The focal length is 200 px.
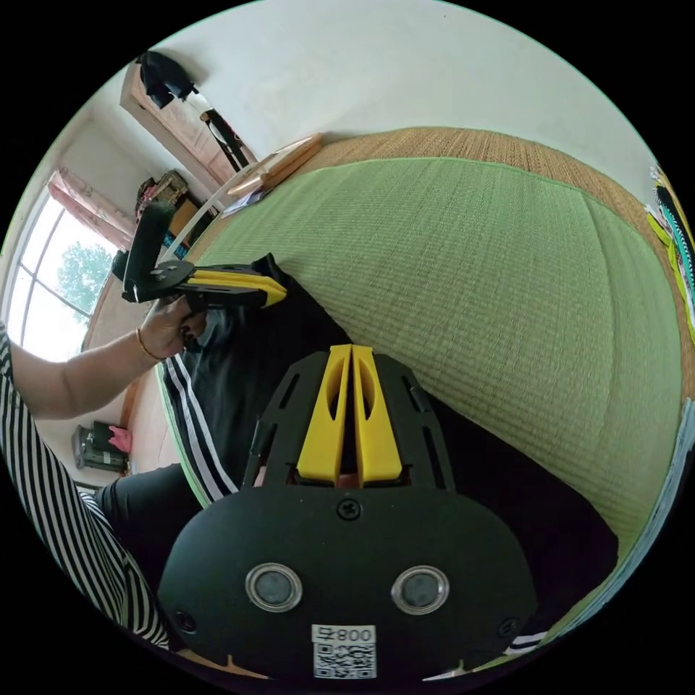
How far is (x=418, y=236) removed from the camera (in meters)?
0.224

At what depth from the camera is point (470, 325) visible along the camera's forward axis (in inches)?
6.54

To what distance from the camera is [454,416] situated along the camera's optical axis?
144 millimetres

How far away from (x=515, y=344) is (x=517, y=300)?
47mm

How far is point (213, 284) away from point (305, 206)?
0.998ft

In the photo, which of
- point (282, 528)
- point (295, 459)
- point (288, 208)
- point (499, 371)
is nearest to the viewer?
point (282, 528)

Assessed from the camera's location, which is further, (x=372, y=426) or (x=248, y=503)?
(x=372, y=426)

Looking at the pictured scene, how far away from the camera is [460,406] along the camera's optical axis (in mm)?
148

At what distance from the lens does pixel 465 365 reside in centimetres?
15.7

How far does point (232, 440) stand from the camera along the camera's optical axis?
0.200 meters

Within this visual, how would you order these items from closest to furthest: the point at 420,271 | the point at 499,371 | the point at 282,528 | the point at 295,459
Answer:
the point at 282,528 → the point at 295,459 → the point at 499,371 → the point at 420,271

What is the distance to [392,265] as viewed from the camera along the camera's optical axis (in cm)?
22.2

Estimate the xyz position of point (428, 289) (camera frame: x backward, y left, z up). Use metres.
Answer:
(-0.194, -0.080, 0.065)

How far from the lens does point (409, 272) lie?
210mm

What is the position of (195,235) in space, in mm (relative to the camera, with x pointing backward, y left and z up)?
(-1545, 1626, 1233)

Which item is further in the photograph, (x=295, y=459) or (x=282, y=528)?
(x=295, y=459)

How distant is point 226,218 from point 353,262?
755 mm

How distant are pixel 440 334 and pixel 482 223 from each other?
17.1cm

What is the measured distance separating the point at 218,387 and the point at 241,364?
0.166ft

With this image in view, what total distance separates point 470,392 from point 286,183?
73.4 cm

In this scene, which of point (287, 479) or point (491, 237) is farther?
point (491, 237)

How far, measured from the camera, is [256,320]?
0.252 meters

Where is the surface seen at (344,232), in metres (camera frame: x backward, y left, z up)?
(-0.278, 0.009, 0.183)
